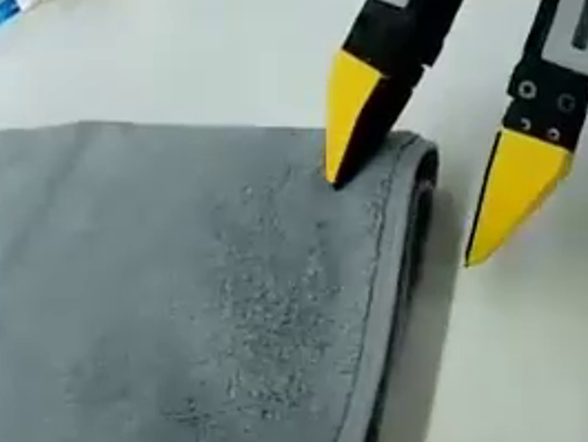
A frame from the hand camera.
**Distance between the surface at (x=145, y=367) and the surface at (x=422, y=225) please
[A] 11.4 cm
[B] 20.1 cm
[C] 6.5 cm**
[A] 11.4 cm

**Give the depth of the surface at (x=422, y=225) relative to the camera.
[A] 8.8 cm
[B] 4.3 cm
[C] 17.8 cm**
[C] 17.8 cm

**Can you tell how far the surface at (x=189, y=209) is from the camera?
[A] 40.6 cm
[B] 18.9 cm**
[B] 18.9 cm

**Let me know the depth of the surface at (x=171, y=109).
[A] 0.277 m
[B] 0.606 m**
[A] 0.277 m

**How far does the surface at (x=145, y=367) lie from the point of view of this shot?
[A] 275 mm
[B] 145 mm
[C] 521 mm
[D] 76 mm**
[B] 145 mm

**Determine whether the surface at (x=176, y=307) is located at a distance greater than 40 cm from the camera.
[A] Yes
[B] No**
[B] No

